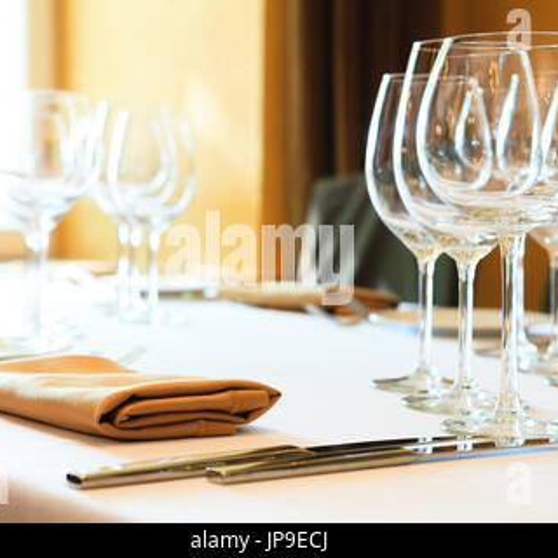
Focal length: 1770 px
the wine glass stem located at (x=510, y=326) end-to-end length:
10 cm
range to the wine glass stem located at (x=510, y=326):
96 cm
